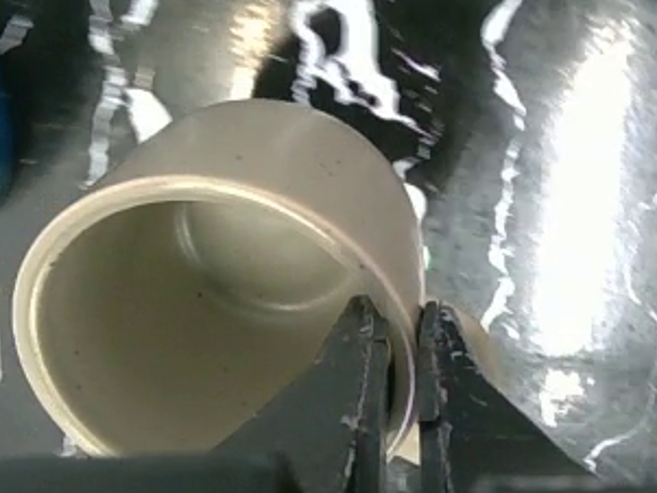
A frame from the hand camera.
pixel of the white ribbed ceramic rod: Not in view
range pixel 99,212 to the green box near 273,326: Not in the image
